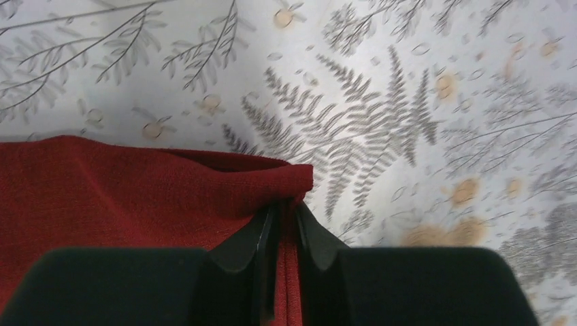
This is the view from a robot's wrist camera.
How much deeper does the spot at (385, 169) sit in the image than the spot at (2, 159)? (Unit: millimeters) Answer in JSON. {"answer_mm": 55}
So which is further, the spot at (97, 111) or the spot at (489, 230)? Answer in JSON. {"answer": "spot at (489, 230)"}
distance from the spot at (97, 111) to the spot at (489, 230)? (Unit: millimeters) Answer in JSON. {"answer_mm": 280}
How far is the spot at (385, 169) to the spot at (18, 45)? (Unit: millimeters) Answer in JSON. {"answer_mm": 199}
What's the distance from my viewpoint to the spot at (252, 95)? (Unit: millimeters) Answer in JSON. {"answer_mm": 156}
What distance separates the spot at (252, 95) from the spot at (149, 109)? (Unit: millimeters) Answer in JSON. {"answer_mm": 52}
